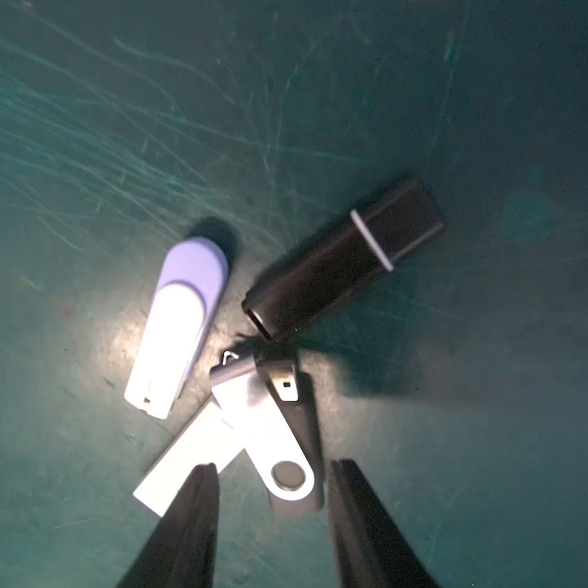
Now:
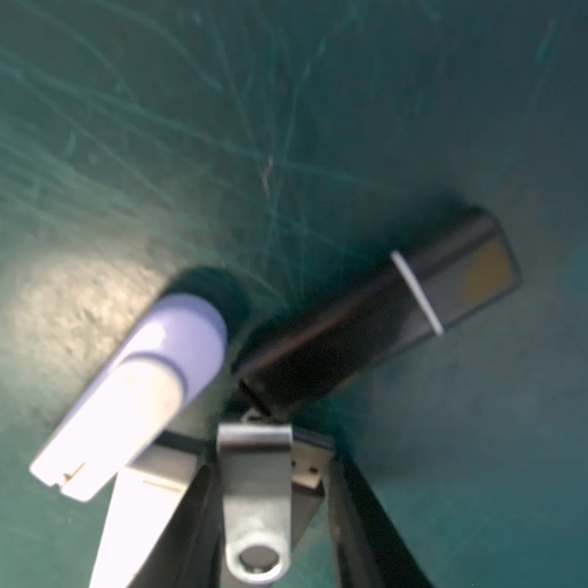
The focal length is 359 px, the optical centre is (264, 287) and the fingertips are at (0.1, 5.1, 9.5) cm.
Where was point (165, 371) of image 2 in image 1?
[189, 292]
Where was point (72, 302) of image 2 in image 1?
[142, 255]
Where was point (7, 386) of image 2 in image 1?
[97, 322]
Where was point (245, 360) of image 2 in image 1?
[252, 294]
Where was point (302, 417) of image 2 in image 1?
[305, 346]
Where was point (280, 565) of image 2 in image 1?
[307, 481]
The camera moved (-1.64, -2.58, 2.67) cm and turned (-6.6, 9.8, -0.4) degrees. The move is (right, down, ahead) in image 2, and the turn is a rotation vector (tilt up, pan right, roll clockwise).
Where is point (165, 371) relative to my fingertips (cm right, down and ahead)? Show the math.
In image 1: (189, 292)
Lens distortion: small
With the camera's turn undone = (189, 292) rotated by (6.6, -9.8, 0.4) degrees = (121, 249)
Parallax in y = 249 - 371 = -122 px
Pixels from centre = 249 - 287 = -38 px
Depth = (focal length * move down - pixels from centre * move ahead) / parallax = (359 * (-2.58) - (-38) * 2.67) / (-122) = (-926.22 - (-101.46)) / (-122) = -824.76 / (-122) = 6.8 cm
Right of the camera = (x - centre x) * depth / focal length = (165 - 264) * 6.8 / 359 = -1.9 cm
Down from the camera = (y - centre y) * depth / focal length = (371 - 287) * 6.8 / 359 = 1.6 cm
From the fingertips = (right, down, depth) - fingertips = (-1.9, 1.6, 6.8) - (0.1, 5.1, 9.5) = (-2.0, -3.5, -2.7) cm
Between the fingers? no
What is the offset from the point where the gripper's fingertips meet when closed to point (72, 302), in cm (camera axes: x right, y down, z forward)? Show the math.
In image 1: (142, 255)
Lens distortion: small
With the camera's turn undone = (142, 255) rotated by (6.6, -9.8, 0.4) degrees = (66, 207)
Parallax in y = 207 - 302 = -95 px
Pixels from centre = 207 - 287 = -80 px
Depth = (focal length * move down - pixels from centre * move ahead) / parallax = (359 * (-2.58) - (-80) * 2.67) / (-95) = (-926.22 - (-213.6)) / (-95) = -712.62 / (-95) = 7.5 cm
Right of the camera = (x - centre x) * depth / focal length = (72 - 264) * 7.5 / 359 = -4.0 cm
Down from the camera = (y - centre y) * depth / focal length = (302 - 287) * 7.5 / 359 = 0.3 cm
From the fingertips = (right, down, depth) - fingertips = (-4.0, 0.3, 7.5) - (0.1, 5.1, 9.5) = (-4.1, -4.8, -2.0) cm
Between the fingers? no
